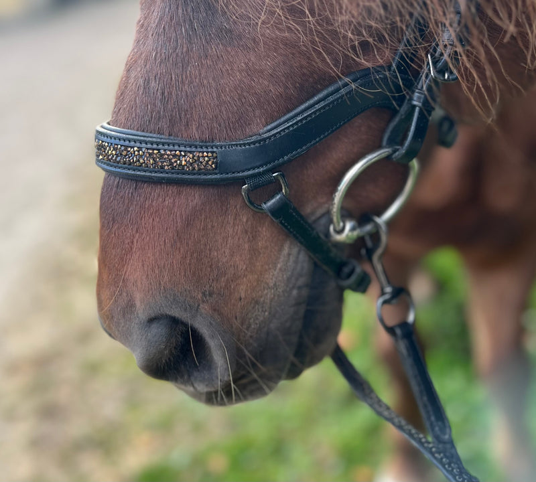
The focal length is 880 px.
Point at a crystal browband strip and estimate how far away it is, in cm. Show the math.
Position in the image: (155, 158)
Opposite edges: (96, 151), (217, 163)
Size in the image = sqrt((217 - 96)^2 + (163 - 151)^2) = 122 px
Physical size ≈ 8.5 cm
Depth = focal length * physical size / size in the image = 880 * 8.5 / 122 = 61.3 cm
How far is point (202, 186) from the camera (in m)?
0.625
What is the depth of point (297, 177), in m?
0.651
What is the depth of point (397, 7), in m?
0.599
